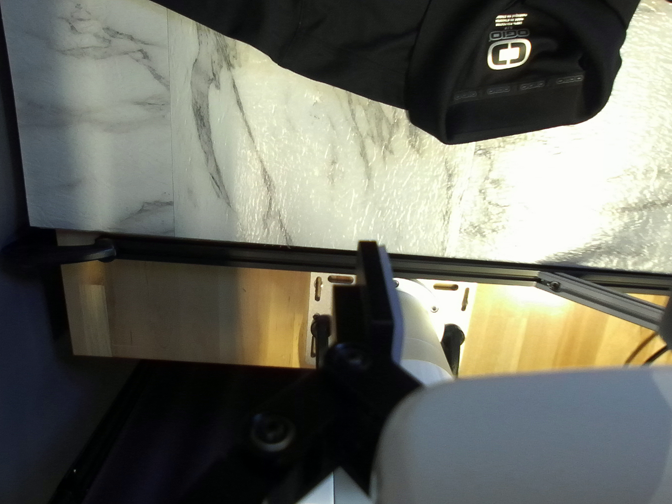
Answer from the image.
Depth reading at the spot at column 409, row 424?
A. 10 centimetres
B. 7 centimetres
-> B.
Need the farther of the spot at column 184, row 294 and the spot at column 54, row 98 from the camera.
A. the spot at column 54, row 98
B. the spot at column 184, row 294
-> B.
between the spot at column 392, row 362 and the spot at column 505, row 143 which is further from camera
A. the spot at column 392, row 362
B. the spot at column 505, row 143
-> B.
